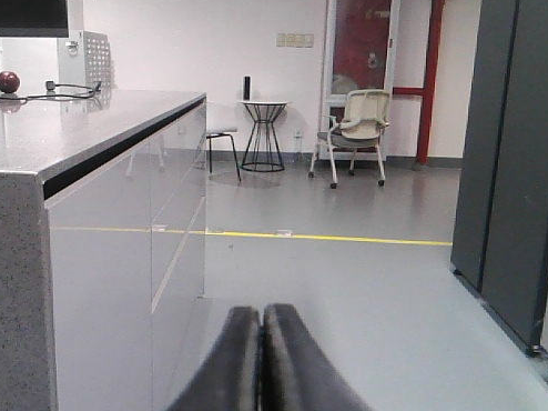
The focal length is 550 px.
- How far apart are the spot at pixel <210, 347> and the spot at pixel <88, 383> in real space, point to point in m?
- 1.36 metres
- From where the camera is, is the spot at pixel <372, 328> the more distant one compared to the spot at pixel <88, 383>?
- Yes
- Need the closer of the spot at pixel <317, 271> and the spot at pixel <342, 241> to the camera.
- The spot at pixel <317, 271>
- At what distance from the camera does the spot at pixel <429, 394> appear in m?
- 1.94 metres
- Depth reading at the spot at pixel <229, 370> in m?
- 0.09 metres
